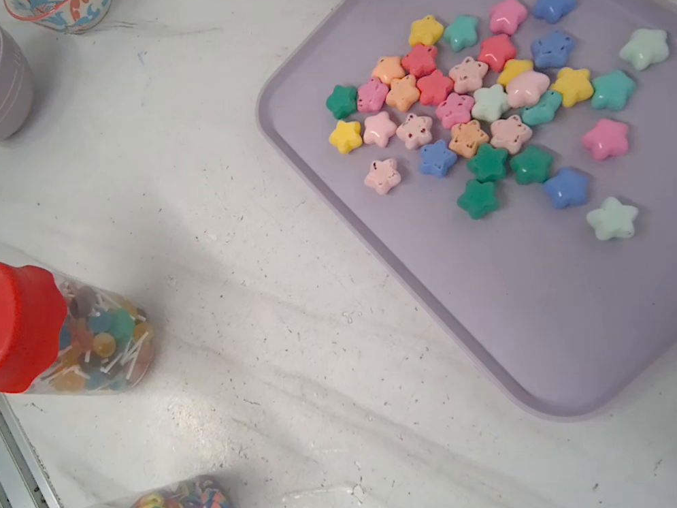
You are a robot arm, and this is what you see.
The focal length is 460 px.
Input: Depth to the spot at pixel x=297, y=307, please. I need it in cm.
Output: 32.7 cm
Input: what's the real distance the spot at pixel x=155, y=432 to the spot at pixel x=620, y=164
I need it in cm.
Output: 35.4 cm
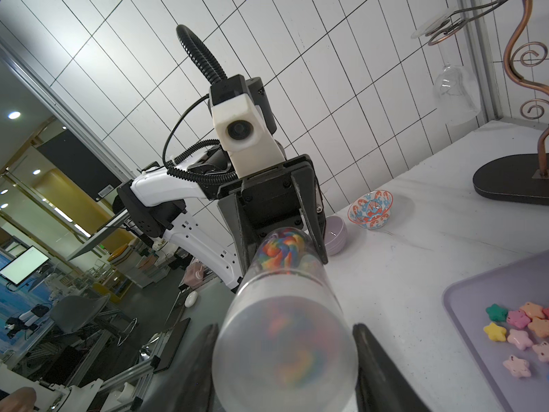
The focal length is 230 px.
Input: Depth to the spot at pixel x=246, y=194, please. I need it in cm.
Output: 22.5 cm
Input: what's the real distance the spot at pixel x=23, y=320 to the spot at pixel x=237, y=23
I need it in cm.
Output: 349.1 cm
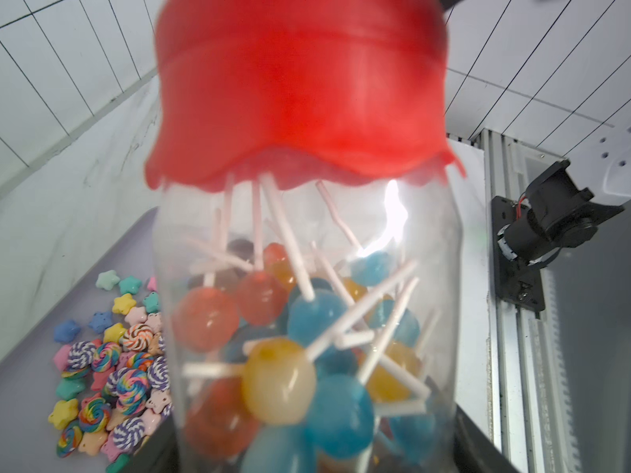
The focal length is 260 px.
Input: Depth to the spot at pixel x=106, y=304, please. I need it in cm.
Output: 30.8 cm
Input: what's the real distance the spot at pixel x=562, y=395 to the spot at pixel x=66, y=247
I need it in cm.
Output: 66.6 cm
